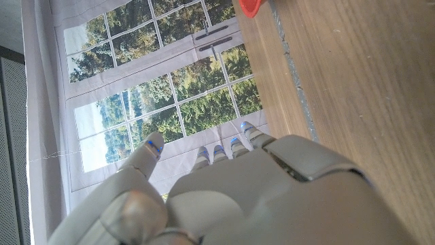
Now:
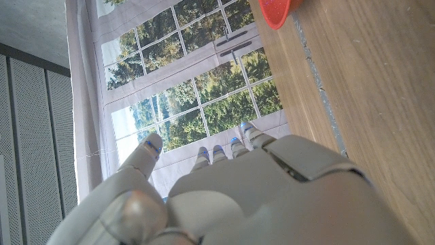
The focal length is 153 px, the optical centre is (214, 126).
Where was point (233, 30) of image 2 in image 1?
[213, 24]
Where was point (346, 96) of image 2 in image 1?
[324, 96]
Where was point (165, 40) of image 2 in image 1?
[139, 30]
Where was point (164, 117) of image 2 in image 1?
[136, 115]
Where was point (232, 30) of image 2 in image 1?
[212, 23]
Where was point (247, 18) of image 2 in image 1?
[228, 12]
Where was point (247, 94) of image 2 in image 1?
[226, 92]
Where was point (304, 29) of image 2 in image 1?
[282, 21]
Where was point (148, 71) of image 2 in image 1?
[119, 63]
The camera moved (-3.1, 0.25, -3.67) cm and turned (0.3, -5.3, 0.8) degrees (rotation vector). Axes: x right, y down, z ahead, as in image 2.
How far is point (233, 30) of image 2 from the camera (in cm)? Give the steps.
In image 1: (213, 24)
Lens distortion: small, but non-square pixels can throw off triangulation
Estimated depth ≈ 59.9 cm
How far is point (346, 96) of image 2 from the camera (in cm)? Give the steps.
In image 1: (324, 96)
Lens distortion: small
Without the rotation = (324, 96) rotated by (-0.3, 5.3, -0.8) degrees = (346, 93)
Parallax in y = 93 - 96 = -3 px, too small to triangulate
Estimated depth ≈ 22.0 cm
